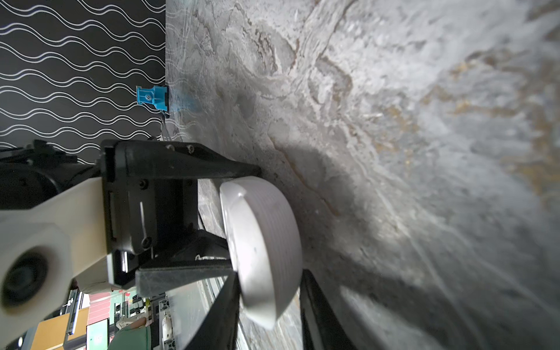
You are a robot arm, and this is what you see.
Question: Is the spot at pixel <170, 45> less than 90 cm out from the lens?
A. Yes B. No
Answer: A.

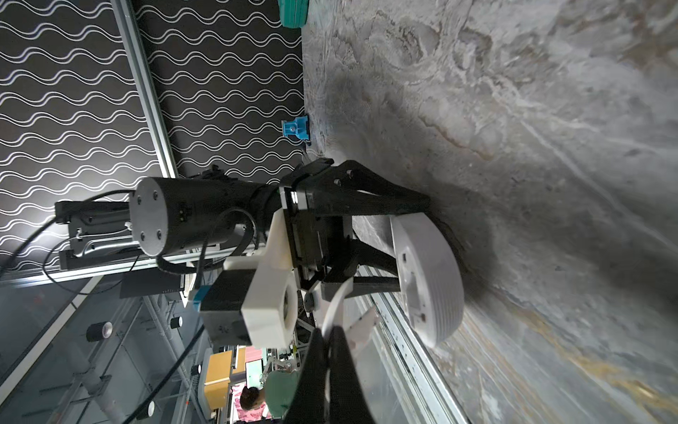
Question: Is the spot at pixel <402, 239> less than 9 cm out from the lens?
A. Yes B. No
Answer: B.

